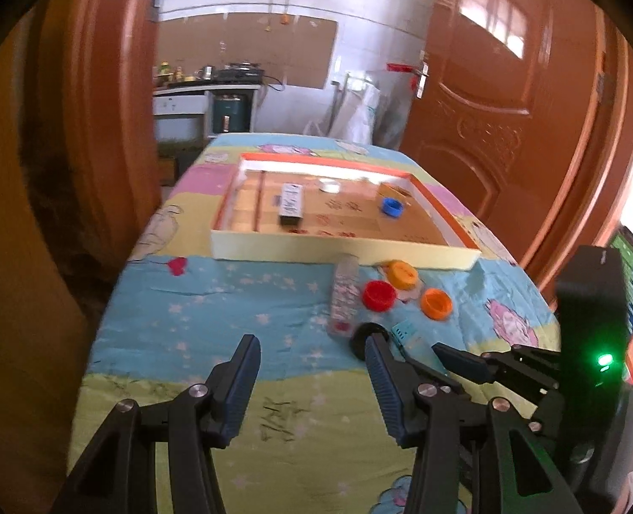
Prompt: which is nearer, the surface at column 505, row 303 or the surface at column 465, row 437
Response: the surface at column 465, row 437

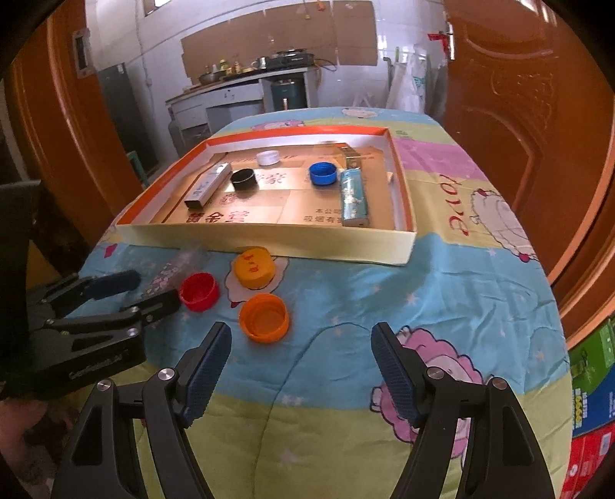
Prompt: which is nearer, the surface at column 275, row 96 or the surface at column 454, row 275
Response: the surface at column 454, row 275

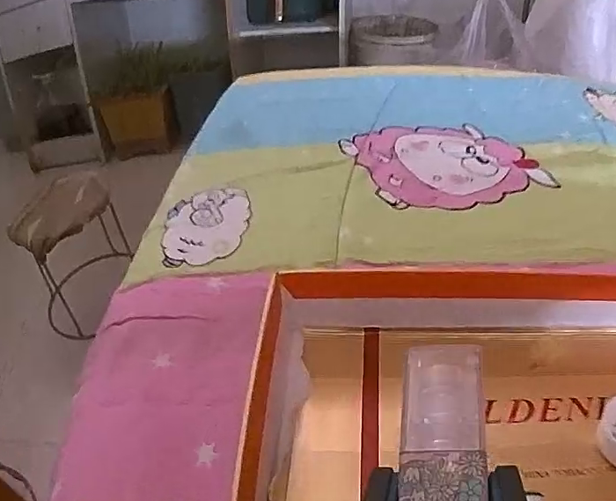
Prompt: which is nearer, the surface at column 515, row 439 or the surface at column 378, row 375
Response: the surface at column 515, row 439

